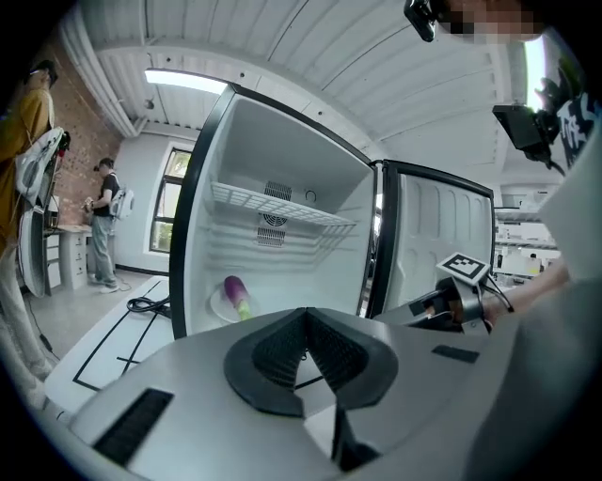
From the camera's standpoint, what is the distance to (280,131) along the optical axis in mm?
255

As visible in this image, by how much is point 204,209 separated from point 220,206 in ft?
0.513

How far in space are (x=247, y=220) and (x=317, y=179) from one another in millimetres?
253

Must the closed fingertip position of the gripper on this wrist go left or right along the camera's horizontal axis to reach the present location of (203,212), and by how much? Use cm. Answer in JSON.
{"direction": "left", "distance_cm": 16.9}

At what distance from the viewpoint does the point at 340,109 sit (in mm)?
1447

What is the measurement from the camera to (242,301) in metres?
0.271

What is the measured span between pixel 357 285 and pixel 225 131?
0.453 m

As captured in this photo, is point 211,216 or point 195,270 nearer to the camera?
point 195,270

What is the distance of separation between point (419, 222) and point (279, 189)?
41.7 cm

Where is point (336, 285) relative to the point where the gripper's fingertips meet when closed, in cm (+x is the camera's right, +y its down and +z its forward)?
(9.7, 9.1, 31.8)

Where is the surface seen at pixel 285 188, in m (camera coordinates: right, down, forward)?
(-0.057, -0.170, 0.454)

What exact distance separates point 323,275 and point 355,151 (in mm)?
395

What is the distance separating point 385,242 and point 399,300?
0.492ft

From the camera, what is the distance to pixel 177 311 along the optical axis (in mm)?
150

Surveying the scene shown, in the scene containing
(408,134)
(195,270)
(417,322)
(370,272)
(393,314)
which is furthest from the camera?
(408,134)

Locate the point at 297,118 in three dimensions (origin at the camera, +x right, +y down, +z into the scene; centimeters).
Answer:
(-1.0, -23.9, 23.1)

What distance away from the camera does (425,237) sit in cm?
30.2

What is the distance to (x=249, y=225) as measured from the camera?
403 mm

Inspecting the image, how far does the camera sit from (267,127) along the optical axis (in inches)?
9.46

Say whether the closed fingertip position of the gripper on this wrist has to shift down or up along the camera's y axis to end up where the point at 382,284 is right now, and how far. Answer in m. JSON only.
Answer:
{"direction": "down", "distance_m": 0.056}

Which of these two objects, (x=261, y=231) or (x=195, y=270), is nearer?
(x=195, y=270)

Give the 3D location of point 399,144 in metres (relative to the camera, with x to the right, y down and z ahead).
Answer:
(1.702, -1.687, 1.944)

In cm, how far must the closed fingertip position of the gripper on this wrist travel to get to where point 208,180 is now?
21.9

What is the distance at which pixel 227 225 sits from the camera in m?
0.369

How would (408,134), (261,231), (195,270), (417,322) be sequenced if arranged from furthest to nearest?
(408,134), (261,231), (195,270), (417,322)

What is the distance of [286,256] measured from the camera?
1.551ft

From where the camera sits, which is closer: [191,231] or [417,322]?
[417,322]
